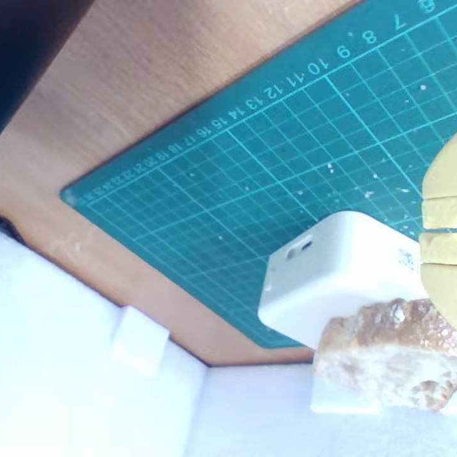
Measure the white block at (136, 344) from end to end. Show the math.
Real size ≈ 6.8 cm
Edge pixels: (129, 366), (147, 316)
Size in the image = √((147 - 129)² + (366 - 316)²) = 53 px
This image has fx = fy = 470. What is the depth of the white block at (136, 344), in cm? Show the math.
Depth = focal length × real size / size in the image = 470 × 6.8 / 53 = 60.3 cm
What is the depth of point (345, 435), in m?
0.485
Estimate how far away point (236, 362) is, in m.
0.652
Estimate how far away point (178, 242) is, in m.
0.452
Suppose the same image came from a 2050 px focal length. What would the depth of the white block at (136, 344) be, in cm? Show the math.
Depth = focal length × real size / size in the image = 2050 × 6.8 / 53 = 263.0 cm
